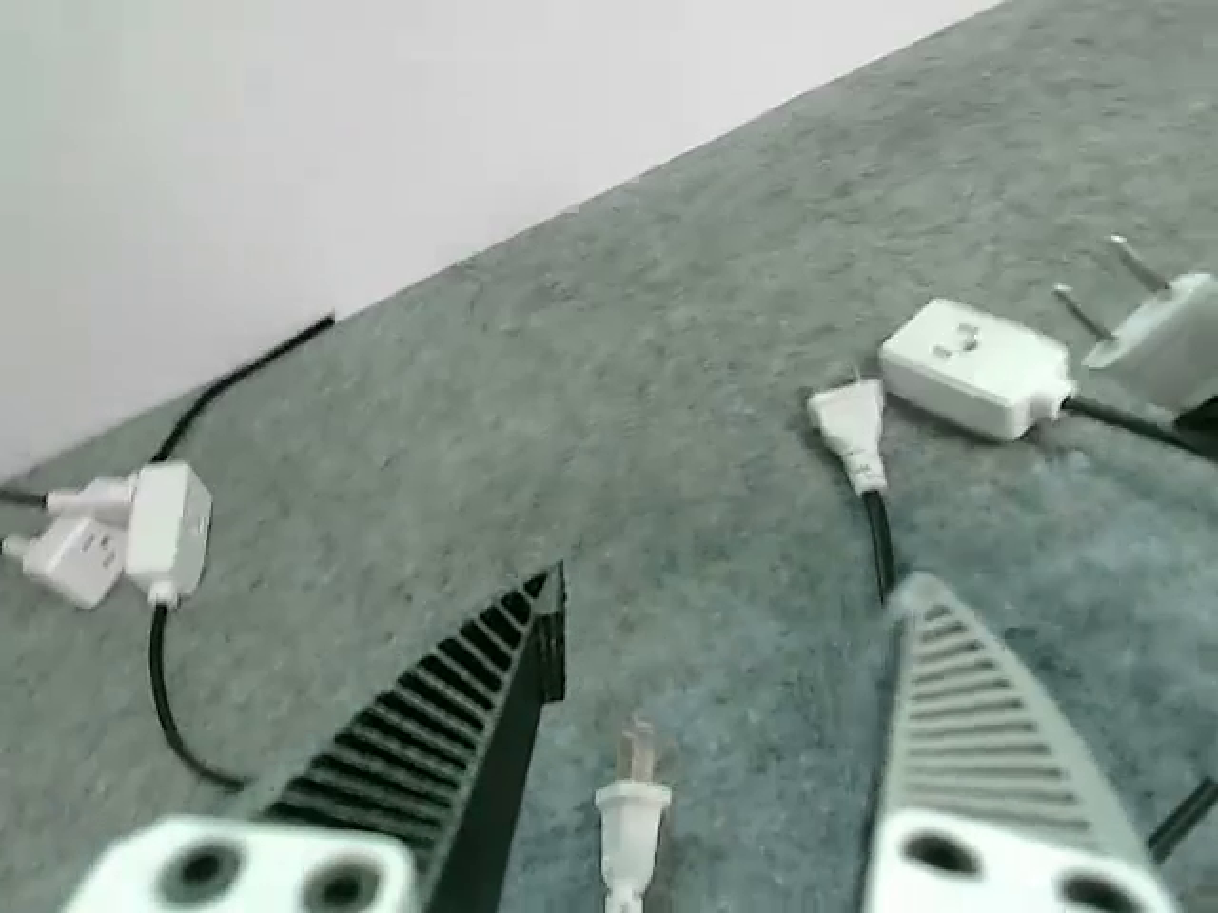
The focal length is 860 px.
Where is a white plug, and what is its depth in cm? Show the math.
Pixel: (172, 503)
Endpoints: (159, 604), (176, 463)
Apparent span = sqrt((176 - 159)^2 + (604 - 463)^2) = 142 px
Real span: about 5.8 cm
Depth = focal length * real span / apparent span = 860 * 5.8 / 142 = 35.1 cm
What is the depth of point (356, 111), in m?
0.382
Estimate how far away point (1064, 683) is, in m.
0.211
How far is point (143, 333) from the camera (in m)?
0.423
